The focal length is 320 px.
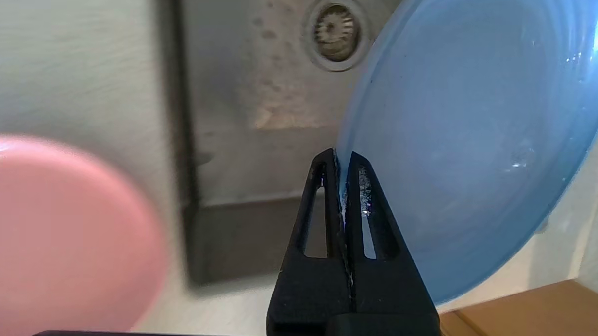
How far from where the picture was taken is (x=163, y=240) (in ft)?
0.969

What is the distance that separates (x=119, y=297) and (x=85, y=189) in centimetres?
9.9

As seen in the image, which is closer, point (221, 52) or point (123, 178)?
point (123, 178)

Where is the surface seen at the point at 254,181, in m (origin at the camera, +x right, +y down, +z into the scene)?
(-0.074, 0.023, 0.549)

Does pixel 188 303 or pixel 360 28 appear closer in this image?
pixel 188 303

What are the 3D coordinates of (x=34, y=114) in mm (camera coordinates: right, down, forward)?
(-201, -41, 249)

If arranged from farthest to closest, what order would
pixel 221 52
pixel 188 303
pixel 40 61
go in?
pixel 221 52 → pixel 188 303 → pixel 40 61

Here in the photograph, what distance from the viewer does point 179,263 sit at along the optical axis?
320 millimetres

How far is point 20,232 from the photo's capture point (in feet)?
0.869

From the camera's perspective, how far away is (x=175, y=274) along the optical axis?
0.321m

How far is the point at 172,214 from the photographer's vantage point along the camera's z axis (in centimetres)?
29.9

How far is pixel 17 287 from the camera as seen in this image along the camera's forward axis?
0.863ft

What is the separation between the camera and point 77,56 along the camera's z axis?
0.822 ft

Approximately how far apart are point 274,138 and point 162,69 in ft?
0.920

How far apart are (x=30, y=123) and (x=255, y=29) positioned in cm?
33.5

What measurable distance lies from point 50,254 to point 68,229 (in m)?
0.025

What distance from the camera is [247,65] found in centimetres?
50.6

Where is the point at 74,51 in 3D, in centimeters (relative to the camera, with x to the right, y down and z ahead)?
(-17.1, -8.9, 24.9)

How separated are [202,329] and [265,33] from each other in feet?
1.369

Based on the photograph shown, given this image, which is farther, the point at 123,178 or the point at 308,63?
the point at 308,63

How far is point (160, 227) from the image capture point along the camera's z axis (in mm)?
295

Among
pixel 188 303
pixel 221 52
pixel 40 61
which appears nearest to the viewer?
pixel 40 61

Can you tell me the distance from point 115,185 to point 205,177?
25.0cm
